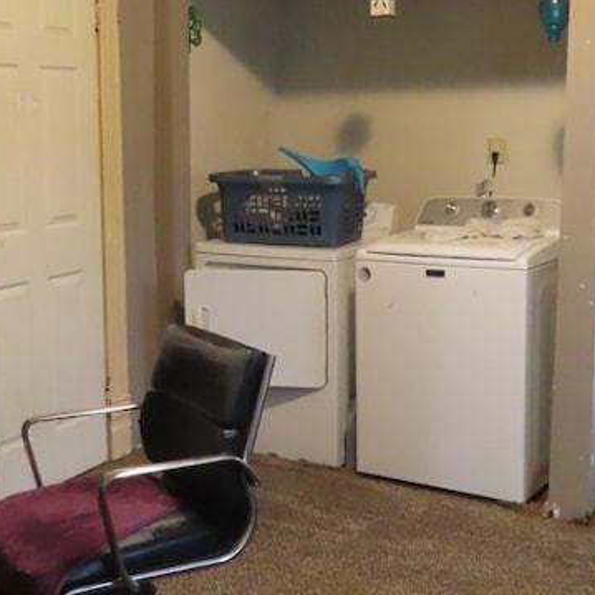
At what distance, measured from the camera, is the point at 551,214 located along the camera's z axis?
12.6ft

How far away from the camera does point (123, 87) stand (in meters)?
3.54

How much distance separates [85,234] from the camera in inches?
136

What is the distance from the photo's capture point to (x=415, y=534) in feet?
10.2

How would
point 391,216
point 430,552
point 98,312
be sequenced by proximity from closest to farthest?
point 430,552 → point 98,312 → point 391,216

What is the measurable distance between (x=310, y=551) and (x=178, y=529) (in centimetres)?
101

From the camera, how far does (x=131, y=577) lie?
75.6 inches

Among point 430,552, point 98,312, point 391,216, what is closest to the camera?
point 430,552

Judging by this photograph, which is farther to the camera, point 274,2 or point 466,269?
point 274,2

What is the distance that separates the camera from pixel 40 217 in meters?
3.23

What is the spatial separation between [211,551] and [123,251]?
1.82 m

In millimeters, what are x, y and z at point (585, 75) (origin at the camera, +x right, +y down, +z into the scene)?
(882, -684, 2971)

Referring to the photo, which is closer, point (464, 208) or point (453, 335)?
point (453, 335)

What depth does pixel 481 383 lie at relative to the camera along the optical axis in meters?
3.29

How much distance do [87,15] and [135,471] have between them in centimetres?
206

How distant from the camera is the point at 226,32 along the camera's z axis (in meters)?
4.09

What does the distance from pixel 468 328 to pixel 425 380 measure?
250 millimetres

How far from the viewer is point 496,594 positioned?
2.72 m

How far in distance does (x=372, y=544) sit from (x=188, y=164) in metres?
1.67

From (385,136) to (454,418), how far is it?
1.46 m

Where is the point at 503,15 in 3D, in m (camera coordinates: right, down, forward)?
(0.84, -1.16, 3.94)

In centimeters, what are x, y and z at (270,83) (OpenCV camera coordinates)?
(-12, -100, 441)

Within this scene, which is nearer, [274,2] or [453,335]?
[453,335]
